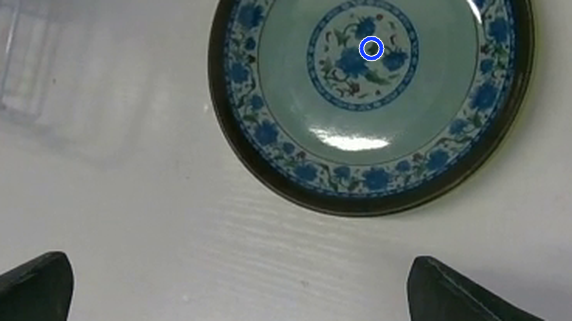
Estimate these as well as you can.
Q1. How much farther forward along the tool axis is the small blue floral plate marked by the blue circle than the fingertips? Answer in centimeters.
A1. 15.4 centimeters

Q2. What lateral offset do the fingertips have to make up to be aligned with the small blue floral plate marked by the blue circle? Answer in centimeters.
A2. right 5.8 centimeters

